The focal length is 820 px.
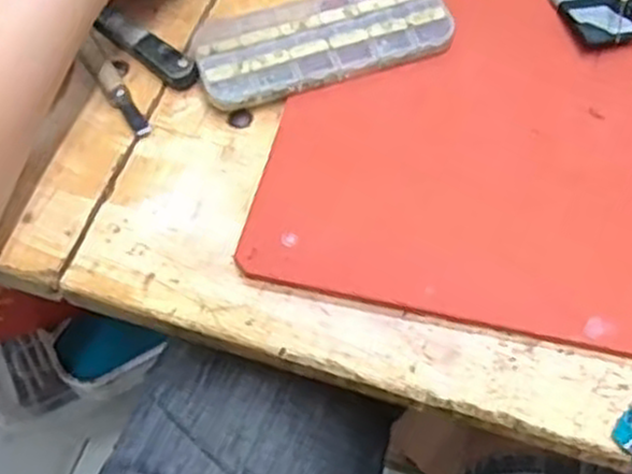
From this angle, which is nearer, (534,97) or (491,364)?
(491,364)

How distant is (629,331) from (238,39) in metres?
0.230

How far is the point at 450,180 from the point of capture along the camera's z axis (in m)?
0.382

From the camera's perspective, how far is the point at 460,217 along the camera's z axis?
0.373 metres

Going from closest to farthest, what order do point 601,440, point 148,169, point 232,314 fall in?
point 601,440
point 232,314
point 148,169

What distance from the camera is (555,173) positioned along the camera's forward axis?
379mm

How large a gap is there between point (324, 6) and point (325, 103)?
0.056 m

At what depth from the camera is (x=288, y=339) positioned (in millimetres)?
351

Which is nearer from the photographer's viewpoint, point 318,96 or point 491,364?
point 491,364

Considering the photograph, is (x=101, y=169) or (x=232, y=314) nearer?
(x=232, y=314)

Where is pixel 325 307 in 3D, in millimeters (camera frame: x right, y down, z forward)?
(4, 31, 358)

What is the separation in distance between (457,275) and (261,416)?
0.440 ft

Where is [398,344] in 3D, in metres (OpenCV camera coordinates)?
(0.036, 0.046, 0.348)

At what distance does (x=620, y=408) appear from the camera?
0.328 meters

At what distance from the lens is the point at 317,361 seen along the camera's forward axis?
346 millimetres

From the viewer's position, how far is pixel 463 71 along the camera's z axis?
405 mm

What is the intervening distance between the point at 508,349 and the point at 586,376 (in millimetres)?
34

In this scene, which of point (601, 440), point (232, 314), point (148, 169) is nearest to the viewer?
point (601, 440)

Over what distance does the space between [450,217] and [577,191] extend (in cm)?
6.1

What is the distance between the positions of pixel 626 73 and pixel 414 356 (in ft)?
0.601

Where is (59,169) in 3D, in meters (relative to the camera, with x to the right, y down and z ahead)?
(-0.122, -0.032, 0.403)

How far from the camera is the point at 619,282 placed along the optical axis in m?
0.350

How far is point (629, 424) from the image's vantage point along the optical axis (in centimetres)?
32.0
